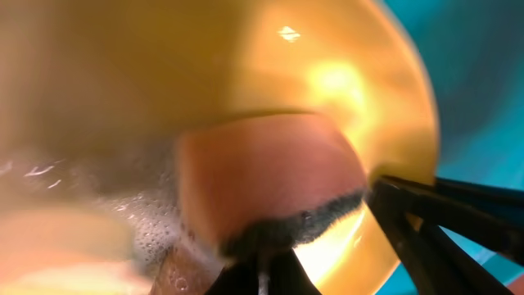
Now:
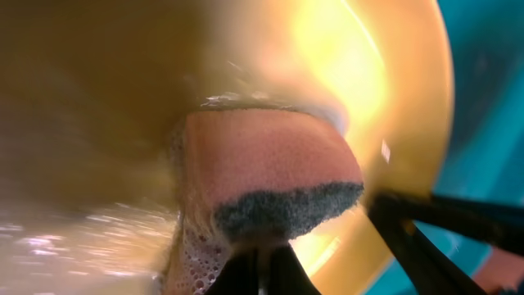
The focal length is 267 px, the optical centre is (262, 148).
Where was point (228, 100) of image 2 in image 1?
moved
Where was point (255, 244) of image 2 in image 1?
on the gripper
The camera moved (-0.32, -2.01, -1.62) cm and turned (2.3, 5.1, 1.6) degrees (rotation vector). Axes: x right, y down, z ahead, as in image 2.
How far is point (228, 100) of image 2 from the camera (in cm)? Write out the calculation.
Match in image 1: it moved, so can't triangulate
Estimated depth: about 7.9 cm
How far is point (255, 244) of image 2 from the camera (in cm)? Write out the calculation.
Match in image 1: it moves with the camera, so can't triangulate
Estimated depth: about 8.0 cm
